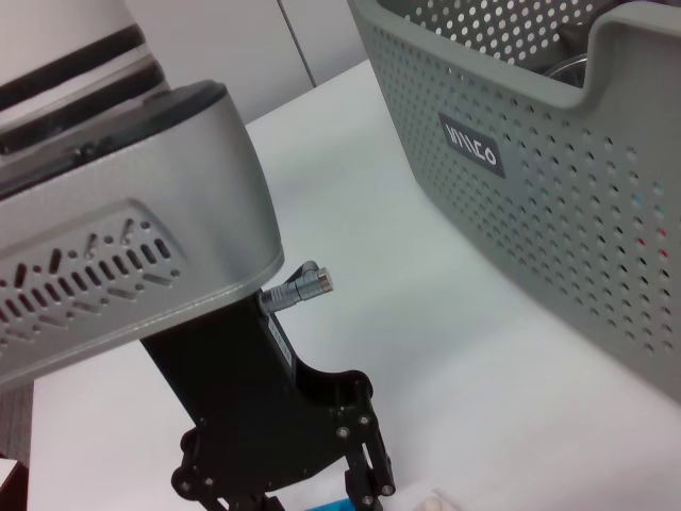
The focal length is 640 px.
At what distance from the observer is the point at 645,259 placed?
0.240 metres

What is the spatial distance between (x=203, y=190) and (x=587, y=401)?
0.222 metres

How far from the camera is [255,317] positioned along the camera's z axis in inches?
8.03

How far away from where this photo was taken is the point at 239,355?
20.9cm

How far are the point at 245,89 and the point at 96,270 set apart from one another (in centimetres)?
55.4

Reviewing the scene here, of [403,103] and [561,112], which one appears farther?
[403,103]

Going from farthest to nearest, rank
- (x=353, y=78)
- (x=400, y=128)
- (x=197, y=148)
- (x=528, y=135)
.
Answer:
1. (x=353, y=78)
2. (x=400, y=128)
3. (x=528, y=135)
4. (x=197, y=148)

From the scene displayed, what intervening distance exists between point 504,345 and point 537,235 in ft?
0.232

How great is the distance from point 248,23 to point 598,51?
52.9 centimetres

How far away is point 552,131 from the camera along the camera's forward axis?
24.3 centimetres

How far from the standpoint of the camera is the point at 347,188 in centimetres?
51.6

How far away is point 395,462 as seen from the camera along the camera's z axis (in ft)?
1.038

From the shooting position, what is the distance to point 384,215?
0.470 metres

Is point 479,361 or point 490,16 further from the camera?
point 490,16

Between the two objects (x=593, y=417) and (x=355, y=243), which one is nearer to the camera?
(x=593, y=417)

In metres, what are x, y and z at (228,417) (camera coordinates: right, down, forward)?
(-0.041, 0.054, 0.220)

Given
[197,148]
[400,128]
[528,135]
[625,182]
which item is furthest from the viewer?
[400,128]

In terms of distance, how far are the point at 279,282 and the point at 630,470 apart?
0.259m

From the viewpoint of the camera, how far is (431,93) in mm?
328

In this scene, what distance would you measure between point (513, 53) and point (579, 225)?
27.5cm

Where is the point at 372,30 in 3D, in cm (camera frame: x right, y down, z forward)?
(1.4, -12.9, 36.7)

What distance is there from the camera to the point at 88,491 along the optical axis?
0.376 meters

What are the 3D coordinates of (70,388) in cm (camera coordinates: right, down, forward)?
(-19.3, 9.0, 45.4)
